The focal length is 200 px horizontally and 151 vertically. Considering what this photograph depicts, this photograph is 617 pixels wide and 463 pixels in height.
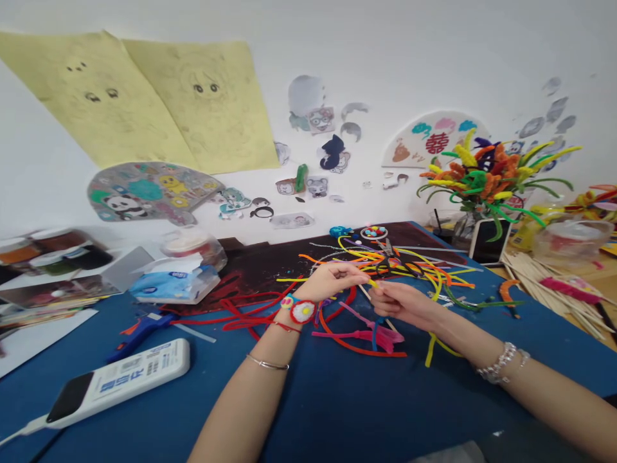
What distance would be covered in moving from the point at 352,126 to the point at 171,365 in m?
0.723

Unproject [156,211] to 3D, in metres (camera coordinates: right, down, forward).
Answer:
(-0.417, -0.071, 0.614)

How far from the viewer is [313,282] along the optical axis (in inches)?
12.28

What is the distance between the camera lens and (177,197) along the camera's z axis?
0.588 m

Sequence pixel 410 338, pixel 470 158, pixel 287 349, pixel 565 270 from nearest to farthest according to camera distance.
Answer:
pixel 287 349, pixel 410 338, pixel 470 158, pixel 565 270

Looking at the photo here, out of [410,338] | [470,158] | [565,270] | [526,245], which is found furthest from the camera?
[526,245]

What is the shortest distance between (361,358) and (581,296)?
19.18 inches

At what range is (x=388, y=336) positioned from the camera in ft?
1.008

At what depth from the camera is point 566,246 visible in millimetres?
422

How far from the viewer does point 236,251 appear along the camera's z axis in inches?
27.01

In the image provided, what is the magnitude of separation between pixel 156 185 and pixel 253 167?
248 mm

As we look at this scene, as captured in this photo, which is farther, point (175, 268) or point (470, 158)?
point (175, 268)

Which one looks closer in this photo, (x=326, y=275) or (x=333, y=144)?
(x=326, y=275)

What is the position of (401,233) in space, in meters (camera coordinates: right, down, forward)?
(0.301, 0.008, 0.626)

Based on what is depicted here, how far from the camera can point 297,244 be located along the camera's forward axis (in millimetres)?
678

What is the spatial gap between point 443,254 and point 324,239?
346 millimetres

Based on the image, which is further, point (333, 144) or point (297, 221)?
point (297, 221)

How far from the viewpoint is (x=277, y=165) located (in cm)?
55.9

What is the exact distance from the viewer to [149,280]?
1.540 feet

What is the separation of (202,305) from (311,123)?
0.606 m

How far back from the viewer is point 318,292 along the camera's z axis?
0.302 meters

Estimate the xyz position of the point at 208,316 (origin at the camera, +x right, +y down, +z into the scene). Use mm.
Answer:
(-197, 227, 421)

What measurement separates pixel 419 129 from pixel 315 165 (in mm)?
308
